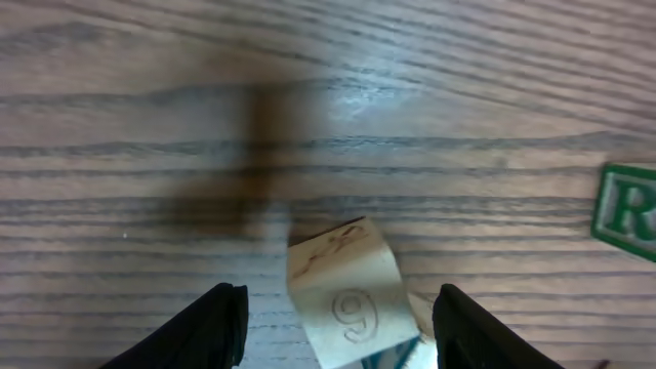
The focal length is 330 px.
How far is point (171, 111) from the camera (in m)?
0.104
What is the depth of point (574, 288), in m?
0.134
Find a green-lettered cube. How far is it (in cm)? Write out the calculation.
Position in the image: (625, 209)
Edge pixels: (623, 164), (623, 249)
Size in the image = 249 − 164 = 85 px
Physical size ≈ 3.0 cm
Depth = focal length × physical size ÷ size in the image = 330 × 3.0 ÷ 85 = 11.6 cm
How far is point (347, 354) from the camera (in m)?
0.095
